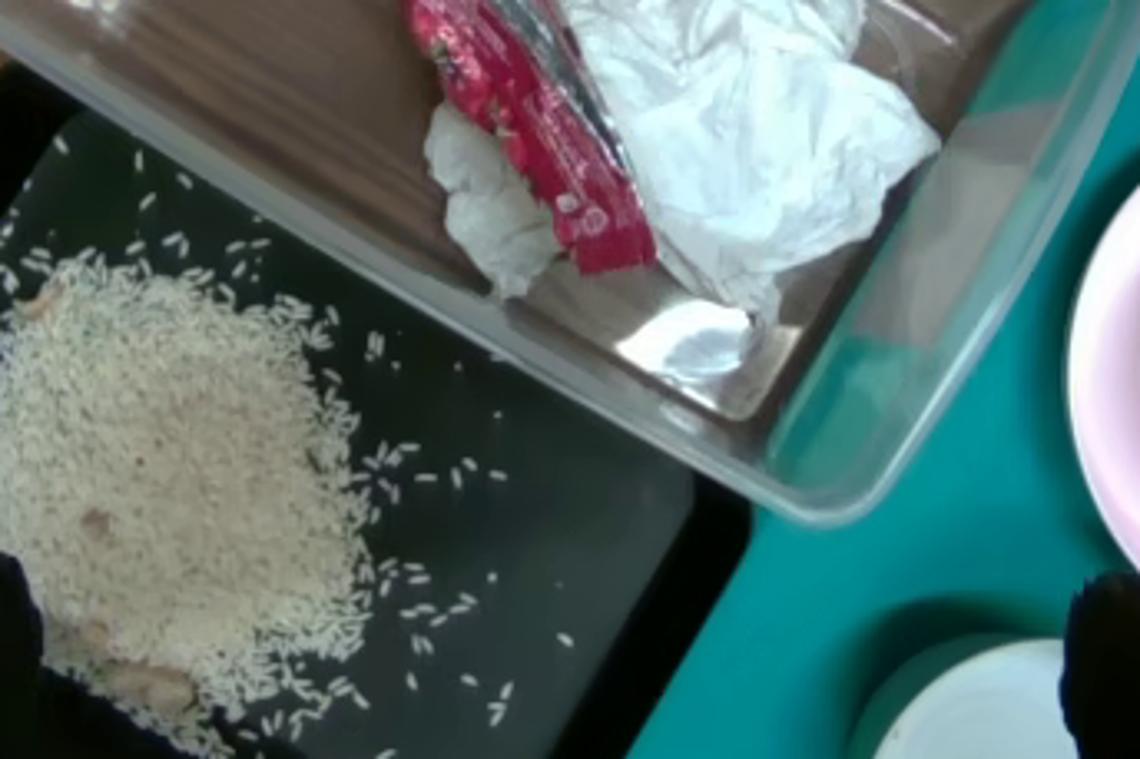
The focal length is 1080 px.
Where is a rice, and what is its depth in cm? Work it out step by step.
Pixel: (173, 465)
Edge pixels: (102, 691), (247, 310)
Span in pixels = sqrt((247 - 102)^2 + (691 - 310)^2) = 408 px
Real span ≈ 13.2 cm
Depth = focal length * real span / span in pixels = 1080 * 13.2 / 408 = 34.9 cm
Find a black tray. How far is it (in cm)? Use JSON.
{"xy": [555, 531], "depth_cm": 36.3}
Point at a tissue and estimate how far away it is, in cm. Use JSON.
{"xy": [737, 67], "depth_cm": 33.7}
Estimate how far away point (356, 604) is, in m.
0.36
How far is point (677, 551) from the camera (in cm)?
36.6
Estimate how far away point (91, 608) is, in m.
0.35
